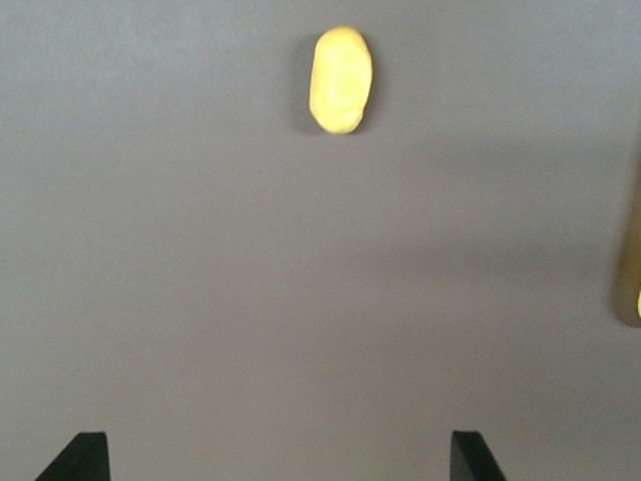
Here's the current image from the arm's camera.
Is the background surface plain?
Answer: Yes, it is a plain greyish surface.
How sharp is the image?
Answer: The image is somewhat soft and slightly blurry.
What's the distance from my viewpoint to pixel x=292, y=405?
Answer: It's roughly 649 millimeters from the lens.
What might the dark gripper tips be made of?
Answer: Possibly black plastic or rubber
